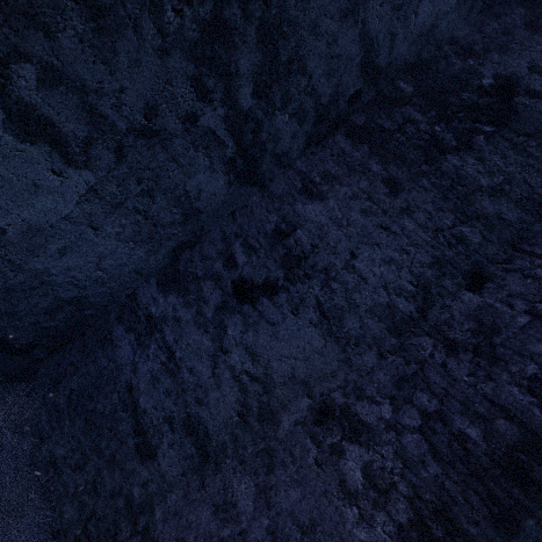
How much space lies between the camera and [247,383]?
3.10m

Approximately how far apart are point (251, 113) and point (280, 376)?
2.18 meters

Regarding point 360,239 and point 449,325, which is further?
point 360,239

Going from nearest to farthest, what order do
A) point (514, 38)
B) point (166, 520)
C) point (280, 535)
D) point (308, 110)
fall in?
1. point (280, 535)
2. point (166, 520)
3. point (308, 110)
4. point (514, 38)

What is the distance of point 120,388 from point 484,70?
453 cm

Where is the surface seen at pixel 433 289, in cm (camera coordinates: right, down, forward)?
(128, 16, 300)

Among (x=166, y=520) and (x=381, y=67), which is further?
(x=381, y=67)

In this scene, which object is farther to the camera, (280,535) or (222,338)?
(222,338)

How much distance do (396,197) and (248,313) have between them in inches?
65.8

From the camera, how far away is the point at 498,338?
2421 millimetres

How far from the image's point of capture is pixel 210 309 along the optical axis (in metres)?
3.49

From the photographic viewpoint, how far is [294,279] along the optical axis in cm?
337

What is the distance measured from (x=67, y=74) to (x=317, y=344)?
250cm

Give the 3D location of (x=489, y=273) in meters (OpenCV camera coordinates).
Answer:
(1.65, 0.03, 2.92)

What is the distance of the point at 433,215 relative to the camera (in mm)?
3253

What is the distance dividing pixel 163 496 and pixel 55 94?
300 cm

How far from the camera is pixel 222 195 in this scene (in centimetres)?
359

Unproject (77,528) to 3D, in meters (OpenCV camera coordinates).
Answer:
(-1.68, 2.24, 2.99)

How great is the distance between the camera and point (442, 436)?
212cm

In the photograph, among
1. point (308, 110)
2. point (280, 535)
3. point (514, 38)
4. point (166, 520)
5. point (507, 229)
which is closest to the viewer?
point (280, 535)

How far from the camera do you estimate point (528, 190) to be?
3117 mm

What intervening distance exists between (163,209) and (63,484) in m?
2.67

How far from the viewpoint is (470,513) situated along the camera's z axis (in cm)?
175
